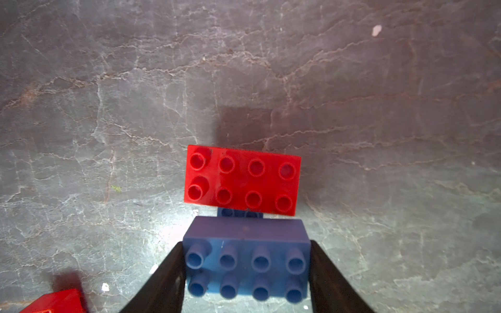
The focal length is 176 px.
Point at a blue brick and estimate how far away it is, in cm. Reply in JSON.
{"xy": [244, 270], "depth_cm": 8.7}
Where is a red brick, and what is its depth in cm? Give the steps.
Pixel: (242, 179)
Edge pixels: (185, 174), (298, 186)
Size in pixels = √((298 − 185)² + (186 − 174)²) = 114 px
Real size ≈ 6.3 cm
Depth = focal length × real size ÷ size in pixels = 176 × 6.3 ÷ 114 = 9.7 cm
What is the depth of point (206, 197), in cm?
10.0
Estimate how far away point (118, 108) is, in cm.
13.8
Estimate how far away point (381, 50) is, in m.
0.123
